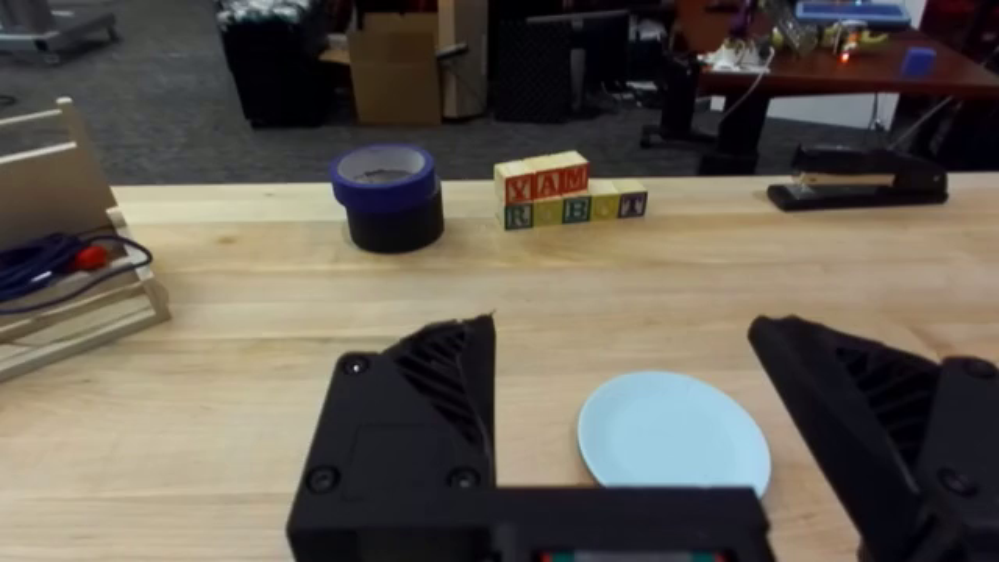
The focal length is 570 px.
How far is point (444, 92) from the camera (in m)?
3.09
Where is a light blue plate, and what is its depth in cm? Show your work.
Pixel: (667, 434)
Endpoints: (578, 425), (763, 437)
Size in the image = √((763 - 578)² + (437 - 425)²) = 185 px
Actual size ≈ 11.4 cm
Depth = focal length · actual size / size in the image = 570 · 11.4 / 185 = 35.1 cm
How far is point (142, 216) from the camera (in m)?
0.60
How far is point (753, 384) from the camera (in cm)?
39.9
